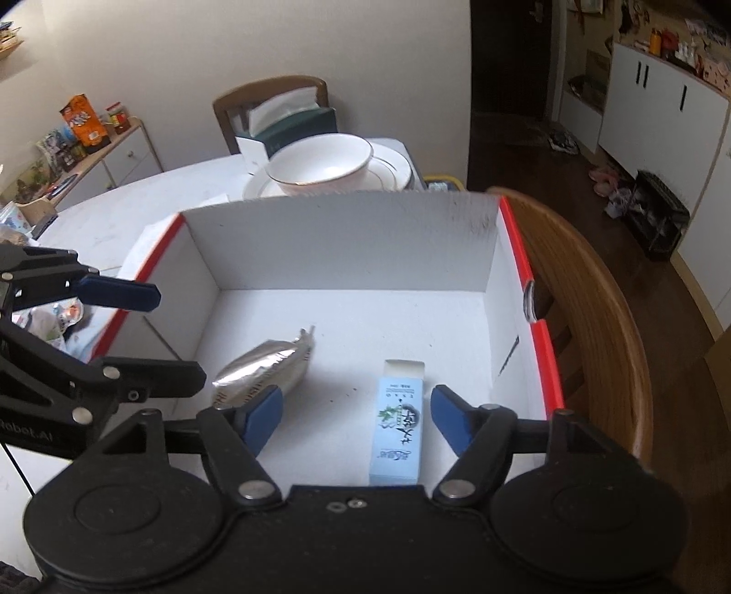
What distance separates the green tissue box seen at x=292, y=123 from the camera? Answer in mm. 462 mm
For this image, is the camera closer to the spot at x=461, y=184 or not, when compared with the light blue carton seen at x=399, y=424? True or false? false
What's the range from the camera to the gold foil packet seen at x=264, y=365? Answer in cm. 21.9 cm
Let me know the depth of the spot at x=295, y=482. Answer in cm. 22.5 cm
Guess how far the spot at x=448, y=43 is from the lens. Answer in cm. 86.5 cm
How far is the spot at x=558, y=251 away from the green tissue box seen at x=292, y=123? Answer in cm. 41.6 cm
